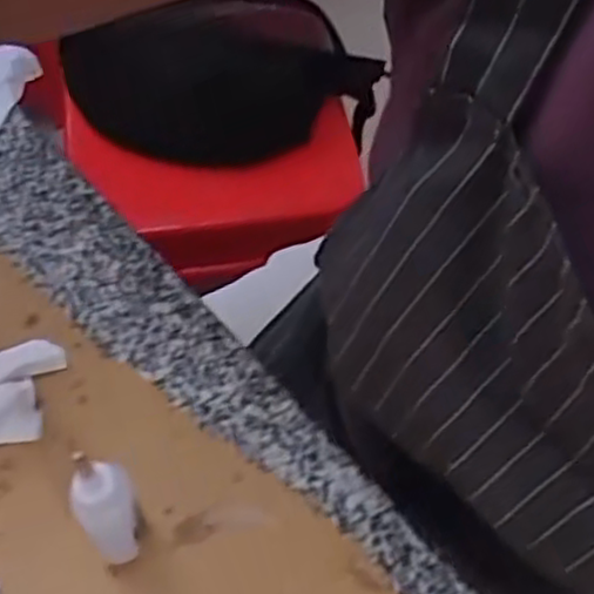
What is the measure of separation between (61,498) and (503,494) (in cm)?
18.2

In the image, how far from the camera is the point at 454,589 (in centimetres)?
35.7

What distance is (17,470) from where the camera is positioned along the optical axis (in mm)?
364

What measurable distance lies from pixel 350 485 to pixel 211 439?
64 millimetres

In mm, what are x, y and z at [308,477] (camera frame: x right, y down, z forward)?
(3, 78, 376)

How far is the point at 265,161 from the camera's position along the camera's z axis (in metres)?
0.786

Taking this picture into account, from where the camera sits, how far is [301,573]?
0.353m

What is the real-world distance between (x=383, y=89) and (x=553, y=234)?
648 millimetres

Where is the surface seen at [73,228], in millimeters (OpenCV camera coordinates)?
(-121, -37, 435)

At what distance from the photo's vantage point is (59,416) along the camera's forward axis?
37.8 centimetres

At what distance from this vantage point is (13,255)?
424 millimetres

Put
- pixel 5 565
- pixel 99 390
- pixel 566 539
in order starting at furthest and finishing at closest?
1. pixel 99 390
2. pixel 5 565
3. pixel 566 539

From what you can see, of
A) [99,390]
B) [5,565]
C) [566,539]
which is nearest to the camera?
[566,539]

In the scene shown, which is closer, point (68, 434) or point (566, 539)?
point (566, 539)

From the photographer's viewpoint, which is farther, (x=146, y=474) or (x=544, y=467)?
(x=146, y=474)

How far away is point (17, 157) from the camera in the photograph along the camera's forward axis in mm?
458

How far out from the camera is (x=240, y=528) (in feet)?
1.184

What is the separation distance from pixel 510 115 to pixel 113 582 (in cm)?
24.0

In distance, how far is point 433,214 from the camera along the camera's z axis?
272mm

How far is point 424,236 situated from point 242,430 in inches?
5.87

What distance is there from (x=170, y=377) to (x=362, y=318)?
0.388ft

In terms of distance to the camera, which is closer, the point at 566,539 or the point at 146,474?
the point at 566,539

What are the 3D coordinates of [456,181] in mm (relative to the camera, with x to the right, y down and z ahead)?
(48, -36, 263)
